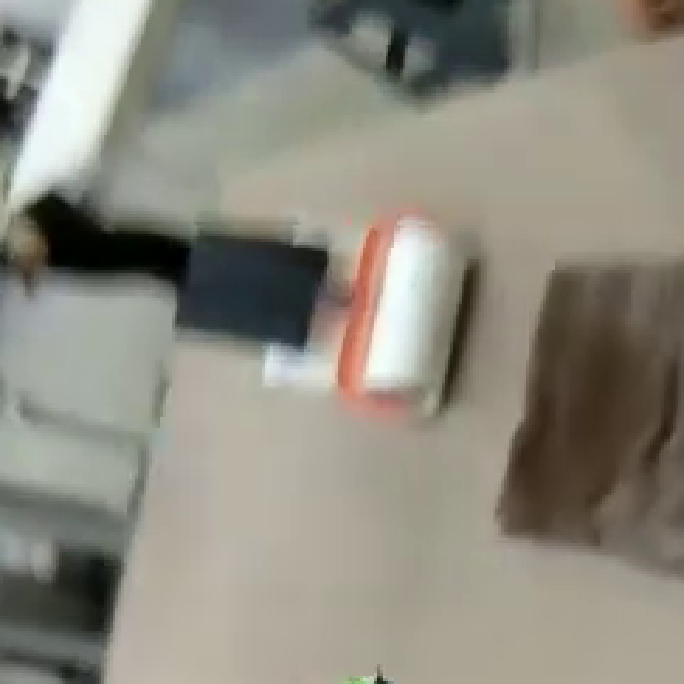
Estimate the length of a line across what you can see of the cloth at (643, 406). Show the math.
Actual size ≈ 15.1 cm
Opposite edges: (612, 551), (676, 262)
Size in pixels = √((676 - 612)² + (551 - 262)²) = 296 px
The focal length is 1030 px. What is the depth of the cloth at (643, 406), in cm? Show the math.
Distance = focal length × actual size / size in pixels = 1030 × 15.1 / 296 = 52.5 cm
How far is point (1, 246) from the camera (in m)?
2.220
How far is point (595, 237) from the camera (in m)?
0.591
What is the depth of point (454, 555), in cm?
61.4
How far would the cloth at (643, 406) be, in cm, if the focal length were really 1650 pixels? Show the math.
Distance = focal length × actual size / size in pixels = 1650 × 15.1 / 296 = 84.2 cm
